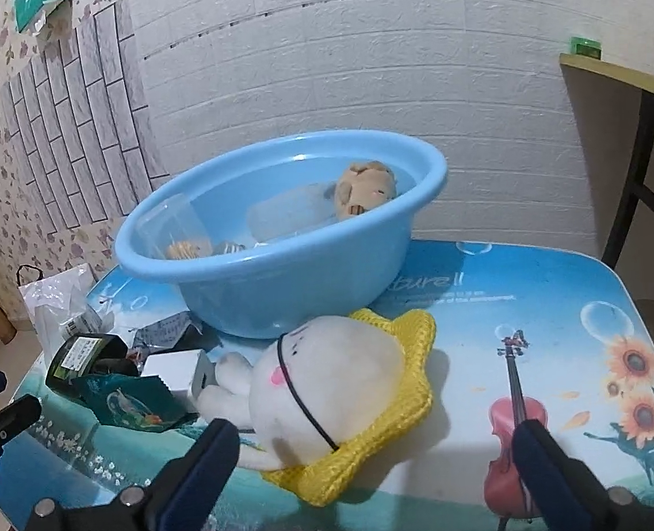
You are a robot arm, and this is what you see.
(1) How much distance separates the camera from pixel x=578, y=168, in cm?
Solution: 62.4 cm.
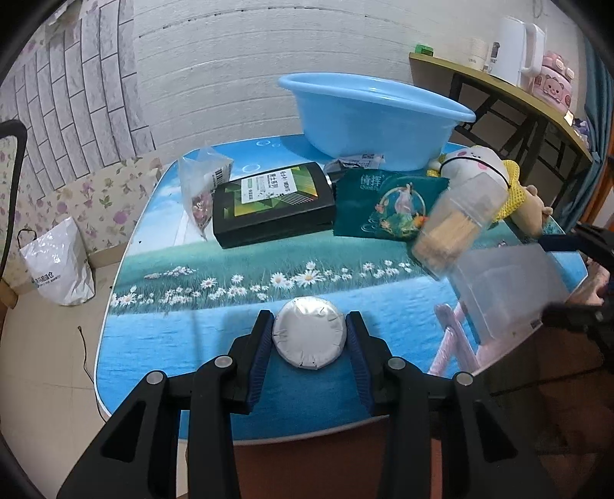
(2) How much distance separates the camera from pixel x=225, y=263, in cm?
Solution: 16.0 cm.
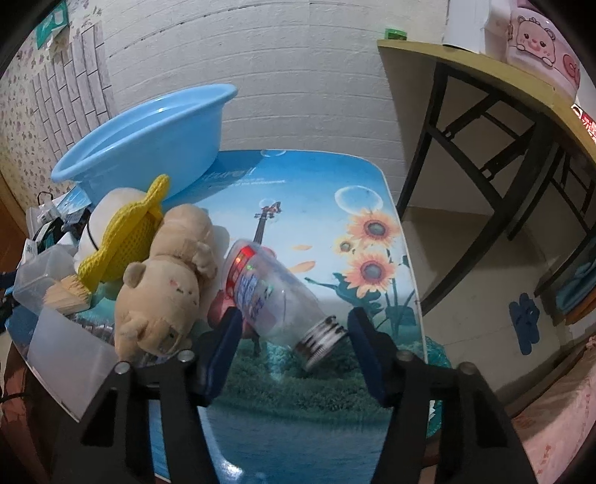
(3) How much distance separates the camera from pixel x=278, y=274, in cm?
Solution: 12.2 cm.
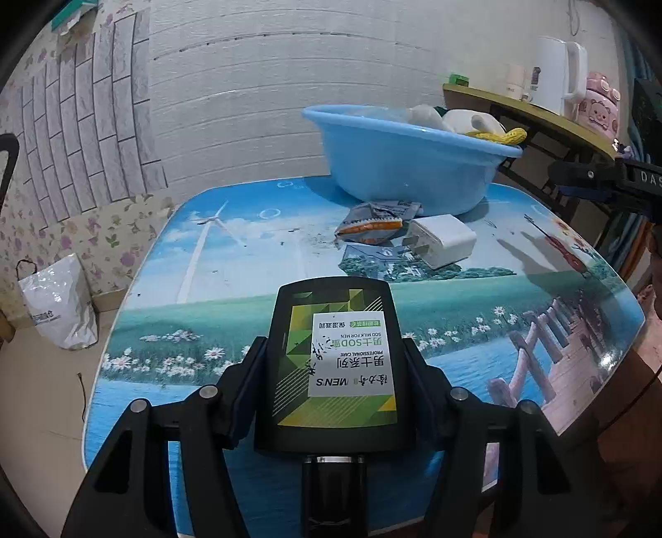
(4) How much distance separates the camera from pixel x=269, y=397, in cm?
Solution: 8.7 cm.
